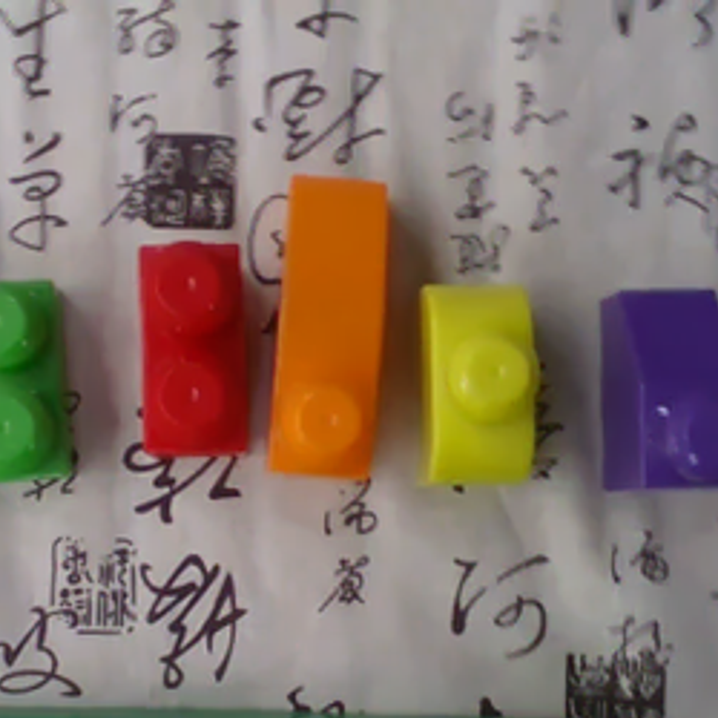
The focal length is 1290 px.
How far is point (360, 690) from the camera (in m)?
0.42
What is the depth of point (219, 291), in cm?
36.3
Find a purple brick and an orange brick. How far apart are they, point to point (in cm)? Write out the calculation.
Purple brick: pixel (676, 412), depth ≈ 37.2 cm
Orange brick: pixel (331, 317), depth ≈ 38.3 cm
Gap in the image plane ≈ 10.2 cm
Depth gap = 38.3 − 37.2 = 1.1 cm
Distance = √(gap in the image plane² + depth gap²) = √(10.2² + 1.1²) = 10.3 cm
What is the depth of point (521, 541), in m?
0.42
